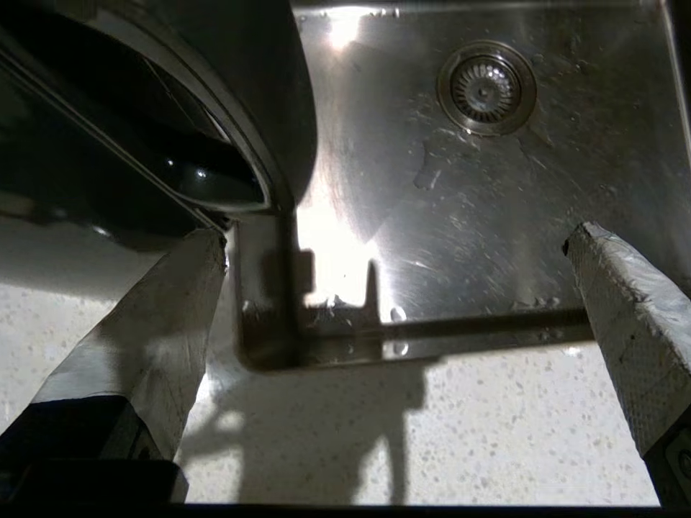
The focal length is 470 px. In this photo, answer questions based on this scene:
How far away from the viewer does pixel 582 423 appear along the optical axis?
0.886 ft

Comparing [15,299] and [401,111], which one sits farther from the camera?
[401,111]

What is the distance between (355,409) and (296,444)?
0.039m

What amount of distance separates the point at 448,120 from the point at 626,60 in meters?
0.212

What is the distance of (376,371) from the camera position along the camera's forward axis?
272 millimetres

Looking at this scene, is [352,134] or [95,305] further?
[352,134]

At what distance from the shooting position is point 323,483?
0.261m

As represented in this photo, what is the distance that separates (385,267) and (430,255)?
0.050 metres

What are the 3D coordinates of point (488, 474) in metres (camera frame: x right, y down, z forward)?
(0.082, 0.124, 0.264)

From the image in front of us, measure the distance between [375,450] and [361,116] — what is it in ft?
1.175

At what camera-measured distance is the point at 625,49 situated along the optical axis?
0.511 metres

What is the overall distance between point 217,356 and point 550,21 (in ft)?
1.658

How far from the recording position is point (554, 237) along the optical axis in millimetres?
495

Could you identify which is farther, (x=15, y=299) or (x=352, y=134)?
(x=352, y=134)

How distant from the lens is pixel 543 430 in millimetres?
269

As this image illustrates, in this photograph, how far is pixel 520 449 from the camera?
0.267 metres

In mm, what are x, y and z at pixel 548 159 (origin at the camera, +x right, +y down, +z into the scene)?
(219, -108, 499)

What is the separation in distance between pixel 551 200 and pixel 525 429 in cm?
30.2

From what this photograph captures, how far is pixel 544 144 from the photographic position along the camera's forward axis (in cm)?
50.0

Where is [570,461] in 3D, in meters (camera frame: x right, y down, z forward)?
(0.131, 0.119, 0.267)

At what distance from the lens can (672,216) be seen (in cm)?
48.9
